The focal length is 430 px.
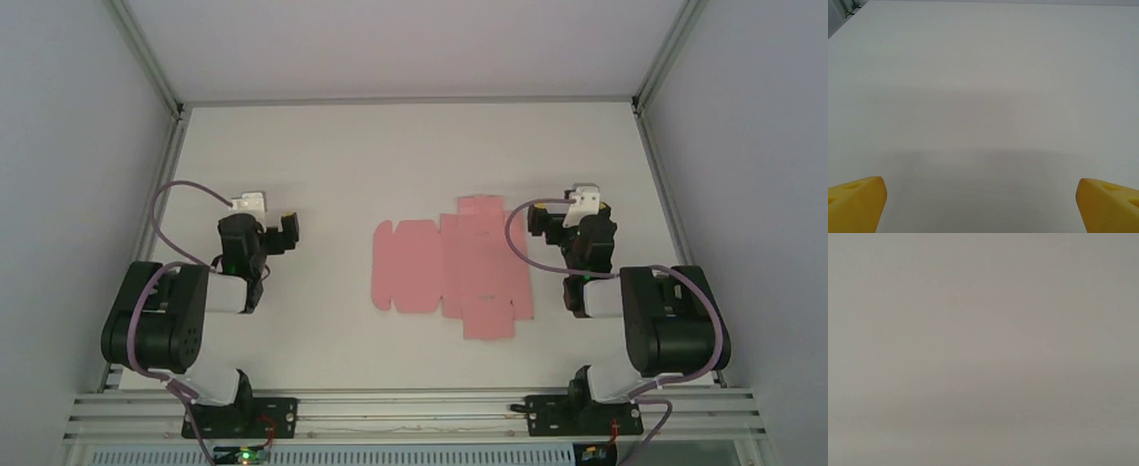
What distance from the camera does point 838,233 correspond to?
42.5cm

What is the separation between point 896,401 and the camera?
266 millimetres

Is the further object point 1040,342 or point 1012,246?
point 1012,246

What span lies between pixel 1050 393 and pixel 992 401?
0.037 metres

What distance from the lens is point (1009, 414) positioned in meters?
0.257

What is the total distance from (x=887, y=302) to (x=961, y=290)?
5.9 centimetres

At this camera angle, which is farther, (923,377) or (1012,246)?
(1012,246)

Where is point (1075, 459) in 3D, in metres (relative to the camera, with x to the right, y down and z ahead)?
(0.051, 0.060, 0.233)

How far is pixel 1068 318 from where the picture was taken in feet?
1.051

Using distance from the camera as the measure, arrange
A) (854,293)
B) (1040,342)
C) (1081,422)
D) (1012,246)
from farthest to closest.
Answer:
1. (1012,246)
2. (854,293)
3. (1040,342)
4. (1081,422)

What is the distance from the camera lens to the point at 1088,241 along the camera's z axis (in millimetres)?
408

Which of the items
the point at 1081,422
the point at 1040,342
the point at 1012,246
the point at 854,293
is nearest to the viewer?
the point at 1081,422

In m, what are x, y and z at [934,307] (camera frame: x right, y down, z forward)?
(-0.038, -0.032, 0.333)

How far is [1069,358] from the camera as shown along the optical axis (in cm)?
29.1

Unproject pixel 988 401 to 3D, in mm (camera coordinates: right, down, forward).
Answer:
(3, 32, 265)

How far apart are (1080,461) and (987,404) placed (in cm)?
6.5

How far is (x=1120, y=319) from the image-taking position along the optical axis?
31.9 centimetres

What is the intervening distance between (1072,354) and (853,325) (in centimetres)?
16.1

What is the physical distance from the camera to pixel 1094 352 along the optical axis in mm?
294

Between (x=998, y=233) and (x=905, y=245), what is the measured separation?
0.301ft

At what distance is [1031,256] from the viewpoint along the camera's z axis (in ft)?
1.276

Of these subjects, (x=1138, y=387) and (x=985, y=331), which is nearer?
(x=1138, y=387)

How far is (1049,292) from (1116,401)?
0.118 m
